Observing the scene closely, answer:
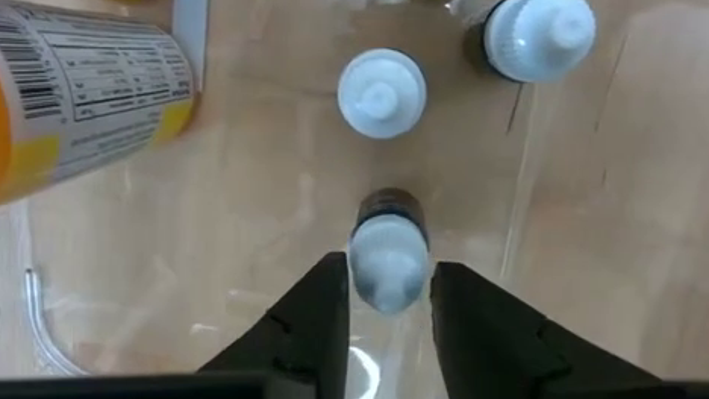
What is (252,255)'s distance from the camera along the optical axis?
146 millimetres

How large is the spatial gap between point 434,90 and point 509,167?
3.0 cm

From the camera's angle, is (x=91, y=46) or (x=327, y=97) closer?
(x=91, y=46)

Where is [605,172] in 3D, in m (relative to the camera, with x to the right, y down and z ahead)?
(0.068, -0.007, 0.132)

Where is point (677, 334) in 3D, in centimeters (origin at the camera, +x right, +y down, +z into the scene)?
(9.5, 4.0, 14.4)

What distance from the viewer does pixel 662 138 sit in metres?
0.129

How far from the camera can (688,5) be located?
11.9 cm

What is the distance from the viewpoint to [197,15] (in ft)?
0.418

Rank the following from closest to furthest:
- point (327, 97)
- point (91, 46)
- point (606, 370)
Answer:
point (606, 370)
point (91, 46)
point (327, 97)

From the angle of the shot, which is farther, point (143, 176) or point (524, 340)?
point (143, 176)

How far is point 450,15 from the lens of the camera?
0.404ft

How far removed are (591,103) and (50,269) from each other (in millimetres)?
166

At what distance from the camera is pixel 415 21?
124 millimetres

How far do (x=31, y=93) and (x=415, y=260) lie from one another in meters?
0.071

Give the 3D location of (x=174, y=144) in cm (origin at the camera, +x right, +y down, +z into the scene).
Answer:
(-5.1, -1.5, 13.8)

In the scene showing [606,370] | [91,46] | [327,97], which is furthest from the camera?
[327,97]

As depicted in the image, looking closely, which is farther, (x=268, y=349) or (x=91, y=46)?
(x=91, y=46)

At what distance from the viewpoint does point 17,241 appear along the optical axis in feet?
0.497

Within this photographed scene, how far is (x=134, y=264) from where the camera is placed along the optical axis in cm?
15.0

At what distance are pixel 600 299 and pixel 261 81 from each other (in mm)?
115

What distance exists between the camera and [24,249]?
15.2 centimetres

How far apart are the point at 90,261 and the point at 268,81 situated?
8.1cm

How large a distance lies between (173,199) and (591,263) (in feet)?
0.400
